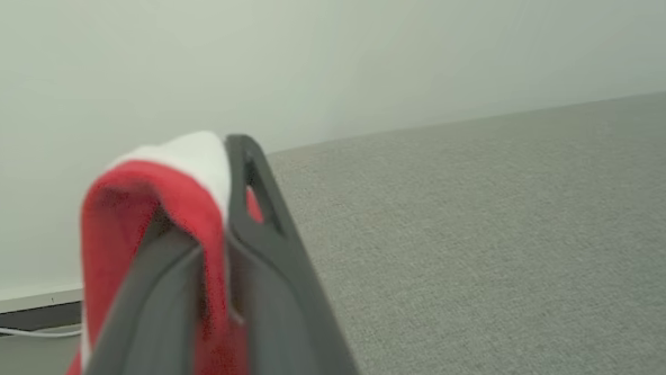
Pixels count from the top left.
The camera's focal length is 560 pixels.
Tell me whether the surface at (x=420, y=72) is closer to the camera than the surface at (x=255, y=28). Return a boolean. False
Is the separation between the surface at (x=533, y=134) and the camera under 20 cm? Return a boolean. False
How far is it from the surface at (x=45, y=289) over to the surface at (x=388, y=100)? Somewhere around 51.7 cm.
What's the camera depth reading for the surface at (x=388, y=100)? Approximately 72.7 cm.
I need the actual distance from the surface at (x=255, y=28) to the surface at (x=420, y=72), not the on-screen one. Close to 21.7 cm.
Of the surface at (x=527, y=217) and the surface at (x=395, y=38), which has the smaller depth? The surface at (x=527, y=217) is closer to the camera.
